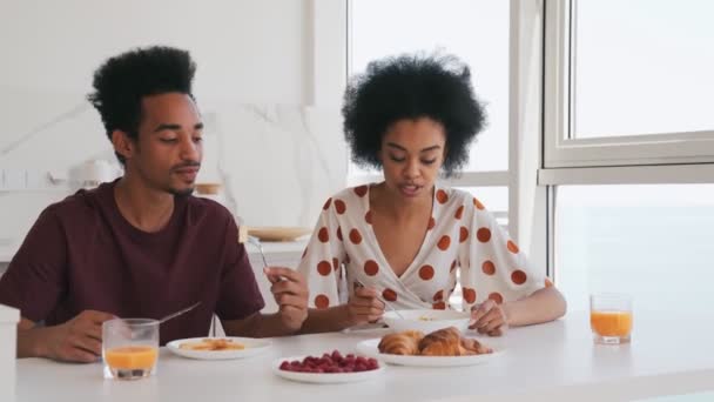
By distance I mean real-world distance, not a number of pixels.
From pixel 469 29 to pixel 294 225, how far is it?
1209 millimetres

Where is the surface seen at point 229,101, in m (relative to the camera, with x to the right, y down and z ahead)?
(-0.56, -0.44, 4.11)

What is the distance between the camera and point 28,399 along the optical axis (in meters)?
1.33

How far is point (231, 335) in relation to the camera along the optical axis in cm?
220

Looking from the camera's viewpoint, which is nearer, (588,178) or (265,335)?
(265,335)

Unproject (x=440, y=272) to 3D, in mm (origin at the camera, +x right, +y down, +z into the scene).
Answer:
(207, 175, 2295)

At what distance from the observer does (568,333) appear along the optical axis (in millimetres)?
1991

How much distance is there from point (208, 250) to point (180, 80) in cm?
40

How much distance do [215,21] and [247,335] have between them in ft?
7.63

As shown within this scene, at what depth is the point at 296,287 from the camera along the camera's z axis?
6.09ft

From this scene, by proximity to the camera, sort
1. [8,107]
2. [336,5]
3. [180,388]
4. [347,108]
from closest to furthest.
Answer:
[180,388] → [347,108] → [8,107] → [336,5]

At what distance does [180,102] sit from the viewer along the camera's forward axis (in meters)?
2.09

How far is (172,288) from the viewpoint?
6.71 feet

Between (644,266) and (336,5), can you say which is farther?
(336,5)

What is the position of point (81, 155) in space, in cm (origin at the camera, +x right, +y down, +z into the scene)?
(-110, -18, 372)

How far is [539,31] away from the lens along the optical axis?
3324 millimetres

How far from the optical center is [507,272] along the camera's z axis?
229 cm

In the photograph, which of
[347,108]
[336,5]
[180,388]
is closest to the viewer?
[180,388]

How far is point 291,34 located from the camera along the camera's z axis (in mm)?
4359

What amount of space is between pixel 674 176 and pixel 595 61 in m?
0.53

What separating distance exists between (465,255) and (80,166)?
194cm

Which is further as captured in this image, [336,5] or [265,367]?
[336,5]

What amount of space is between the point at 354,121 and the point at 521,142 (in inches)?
39.4
